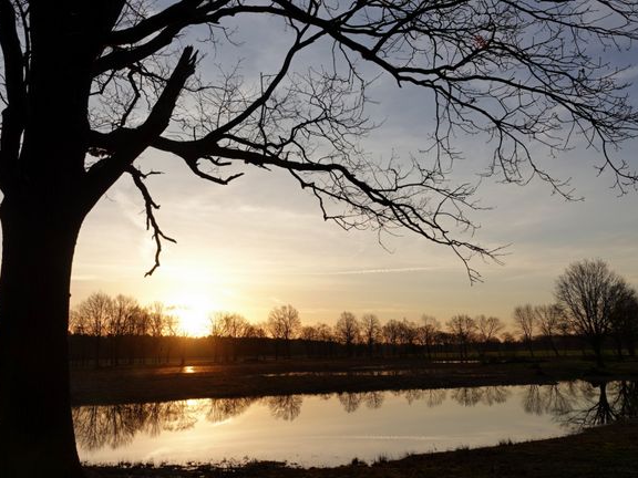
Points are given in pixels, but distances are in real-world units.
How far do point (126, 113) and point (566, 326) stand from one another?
6994 cm

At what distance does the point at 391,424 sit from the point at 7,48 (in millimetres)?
20250

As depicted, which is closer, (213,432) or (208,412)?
(213,432)

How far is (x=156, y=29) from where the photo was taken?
15.7 feet

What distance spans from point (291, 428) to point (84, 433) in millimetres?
7734

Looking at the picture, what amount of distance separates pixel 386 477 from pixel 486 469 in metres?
1.87

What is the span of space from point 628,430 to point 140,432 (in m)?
16.2

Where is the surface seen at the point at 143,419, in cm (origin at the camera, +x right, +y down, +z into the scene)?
(-790, 814, 2488)

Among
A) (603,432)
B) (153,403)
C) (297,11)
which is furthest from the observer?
(153,403)

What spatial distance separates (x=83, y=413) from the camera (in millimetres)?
27563

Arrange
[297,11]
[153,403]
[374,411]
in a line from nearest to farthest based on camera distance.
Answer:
[297,11]
[374,411]
[153,403]

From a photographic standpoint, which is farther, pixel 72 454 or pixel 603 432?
pixel 603 432

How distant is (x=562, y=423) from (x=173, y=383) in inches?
1207

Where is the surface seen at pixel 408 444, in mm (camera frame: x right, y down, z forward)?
(2640, 6123, 16858)

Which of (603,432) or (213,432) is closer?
(603,432)

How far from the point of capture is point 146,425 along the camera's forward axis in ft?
75.4

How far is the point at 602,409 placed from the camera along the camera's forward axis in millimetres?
24407

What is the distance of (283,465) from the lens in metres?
13.1

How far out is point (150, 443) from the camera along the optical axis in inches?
718

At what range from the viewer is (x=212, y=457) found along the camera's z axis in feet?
49.7

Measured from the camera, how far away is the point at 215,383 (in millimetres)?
43235

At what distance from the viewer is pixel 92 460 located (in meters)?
14.8

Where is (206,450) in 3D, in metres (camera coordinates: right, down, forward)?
(-3.35, 6.30, 16.52)
